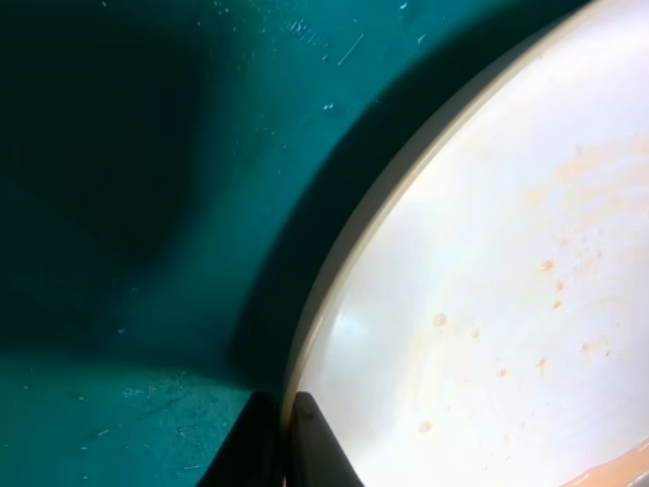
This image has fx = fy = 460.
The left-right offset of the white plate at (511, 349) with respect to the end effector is 0.058 m right.
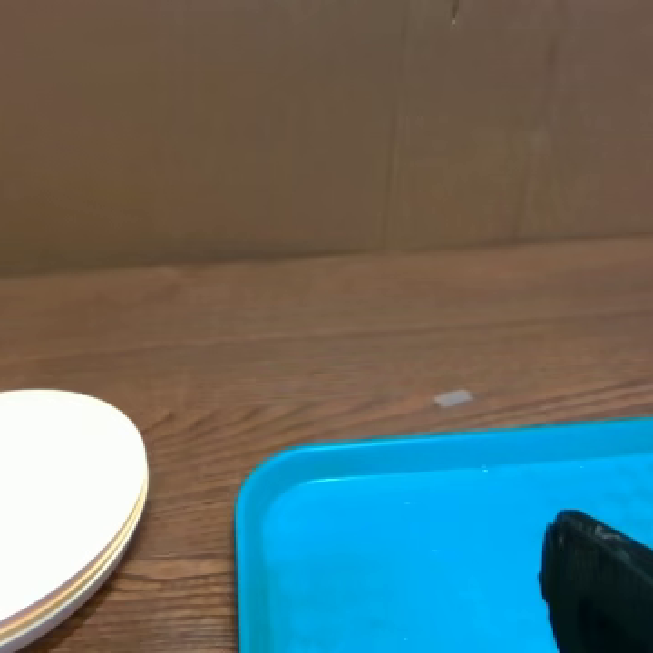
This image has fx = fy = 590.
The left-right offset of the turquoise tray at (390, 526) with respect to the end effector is 0.069 m right.
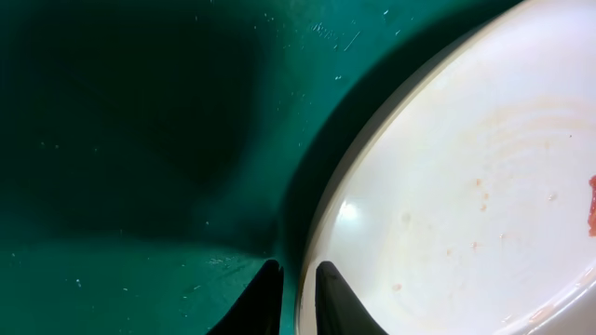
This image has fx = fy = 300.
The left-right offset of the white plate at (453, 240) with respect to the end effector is 0.062 m right.
